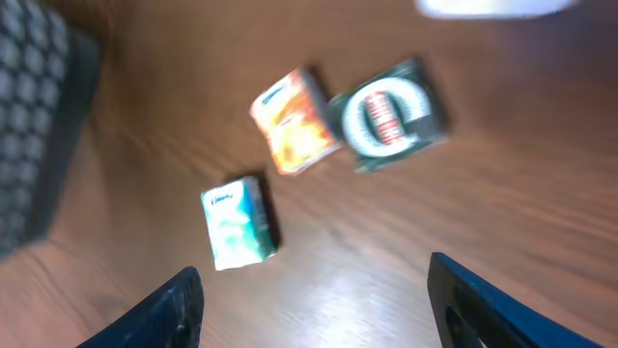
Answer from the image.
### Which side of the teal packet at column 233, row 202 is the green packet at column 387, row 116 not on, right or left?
left

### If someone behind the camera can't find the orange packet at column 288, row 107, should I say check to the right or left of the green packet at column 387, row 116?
left

